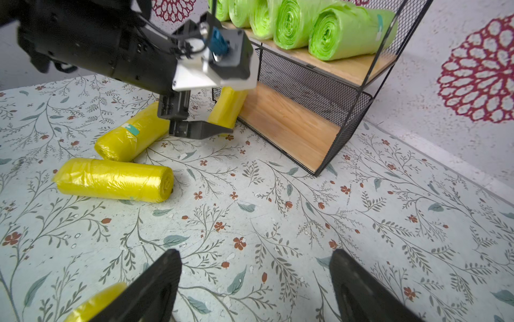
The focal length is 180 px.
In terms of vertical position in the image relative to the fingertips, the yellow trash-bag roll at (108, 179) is further up.
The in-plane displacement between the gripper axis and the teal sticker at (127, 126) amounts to 20.7 cm left and 0.1 cm up.
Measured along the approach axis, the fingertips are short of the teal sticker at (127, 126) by 21.4 cm.
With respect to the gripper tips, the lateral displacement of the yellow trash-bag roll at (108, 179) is 19.3 cm left.
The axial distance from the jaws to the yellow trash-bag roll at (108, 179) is 13.3 cm.
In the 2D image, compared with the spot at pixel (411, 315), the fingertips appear higher.
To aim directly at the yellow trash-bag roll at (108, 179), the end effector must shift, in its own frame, down.
